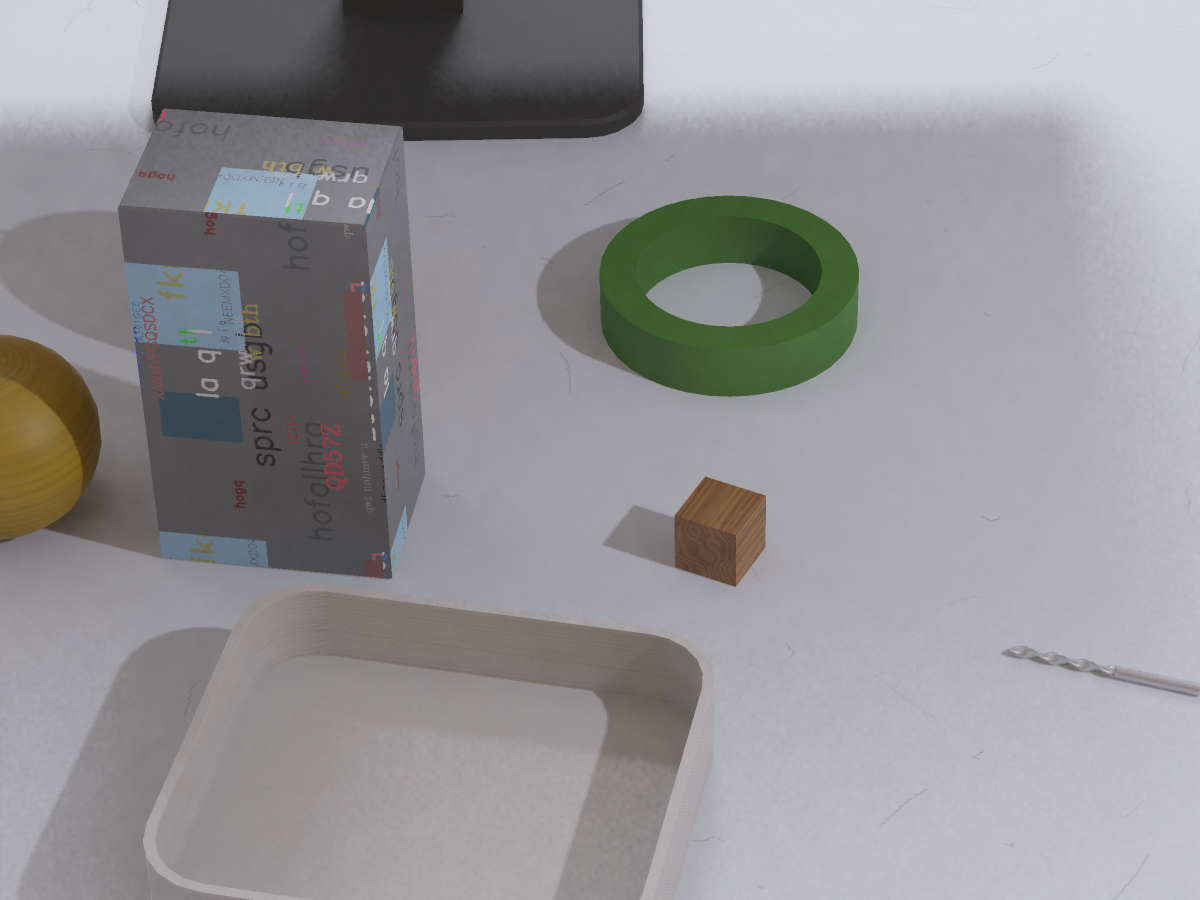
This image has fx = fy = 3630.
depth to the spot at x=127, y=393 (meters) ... 1.47
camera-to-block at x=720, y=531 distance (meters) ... 1.36
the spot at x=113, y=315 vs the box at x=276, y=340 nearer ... box at x=276, y=340
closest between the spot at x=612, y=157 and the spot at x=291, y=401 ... spot at x=291, y=401
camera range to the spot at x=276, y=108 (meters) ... 1.61
